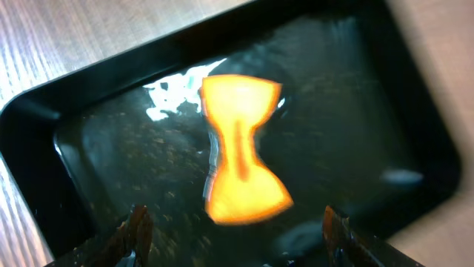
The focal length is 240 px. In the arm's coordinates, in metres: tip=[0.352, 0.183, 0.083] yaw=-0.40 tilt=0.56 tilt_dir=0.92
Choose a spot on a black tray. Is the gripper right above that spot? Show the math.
Black tray: pixel (29, 119)
Spot straight below the gripper: (220, 194)
Offset right in the image ≈ -0.120 m
Offset up in the image ≈ 0.046 m
Image right, in the arm's axes = (cos(yaw), sin(yaw)) = (cos(-0.40), sin(-0.40)) = (0.921, -0.389)
Image up, in the arm's axes = (-sin(yaw), cos(yaw)) = (0.389, 0.921)
Move = offset right × image right + offset up × image up = -0.120 × (0.921, -0.389) + 0.046 × (0.389, 0.921) = (-0.093, 0.089) m
Goal = tip + move = (0.352, 0.183) + (-0.093, 0.089) = (0.259, 0.272) m
Distance to move = √((-0.093)² + 0.089²) = 0.129 m
Lined up (within 0.02 m)? 0.129 ≥ 0.02, so no
